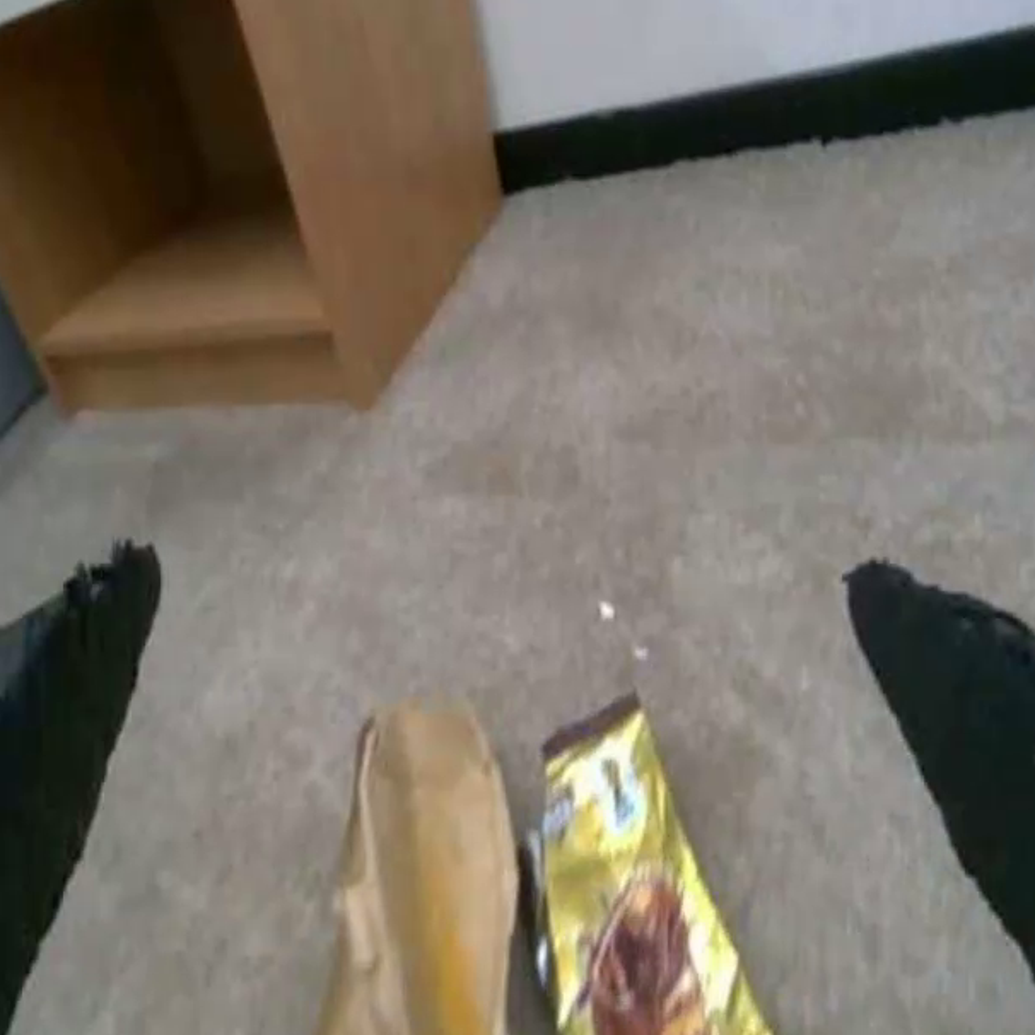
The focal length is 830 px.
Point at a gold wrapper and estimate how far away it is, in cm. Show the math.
Pixel: (663, 1027)
Opposite edges: (549, 970), (713, 905)
Apparent span = √((713 - 549)² + (970 - 905)²) = 176 px
True span ≈ 6.7 cm
Depth = focal length × true span / apparent span = 830 × 6.7 / 176 = 31.6 cm
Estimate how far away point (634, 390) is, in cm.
59.2
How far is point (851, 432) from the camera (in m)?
0.492
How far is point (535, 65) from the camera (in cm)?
82.8
